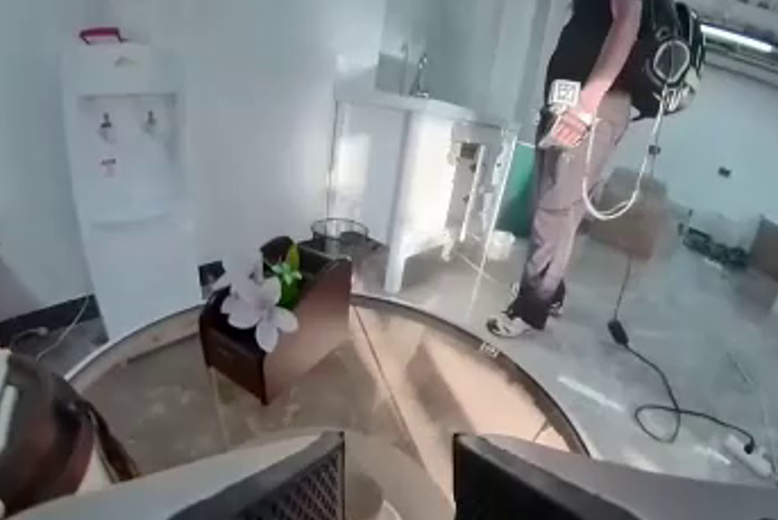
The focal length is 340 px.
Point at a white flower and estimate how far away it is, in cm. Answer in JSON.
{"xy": [250, 307], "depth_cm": 30.6}
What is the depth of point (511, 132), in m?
1.779
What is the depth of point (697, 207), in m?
4.047
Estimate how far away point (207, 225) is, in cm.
119.4
